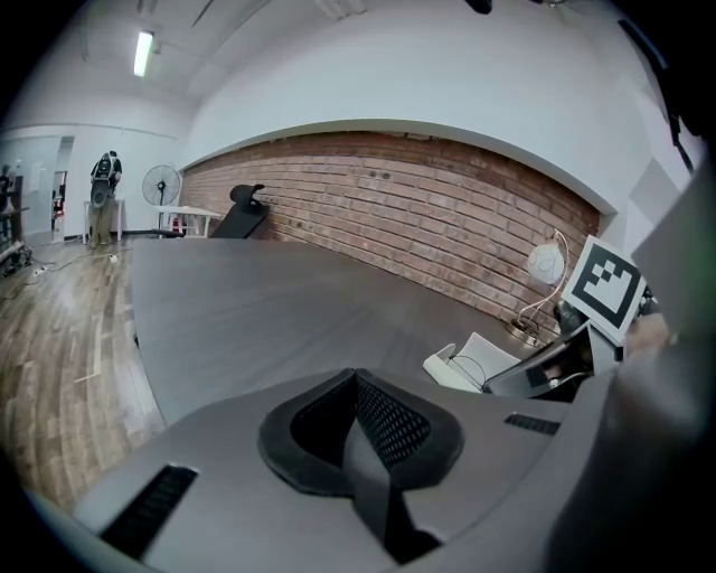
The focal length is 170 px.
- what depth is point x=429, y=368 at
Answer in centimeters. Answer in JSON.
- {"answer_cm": 19}
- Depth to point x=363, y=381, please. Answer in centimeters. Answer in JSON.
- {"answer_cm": 9}
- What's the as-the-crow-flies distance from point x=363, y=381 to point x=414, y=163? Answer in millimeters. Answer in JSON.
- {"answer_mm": 889}
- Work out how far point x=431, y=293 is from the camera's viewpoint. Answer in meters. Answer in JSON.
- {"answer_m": 0.65}
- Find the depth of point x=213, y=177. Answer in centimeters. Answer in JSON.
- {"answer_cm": 152}
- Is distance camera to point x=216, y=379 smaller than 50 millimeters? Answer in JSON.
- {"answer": false}
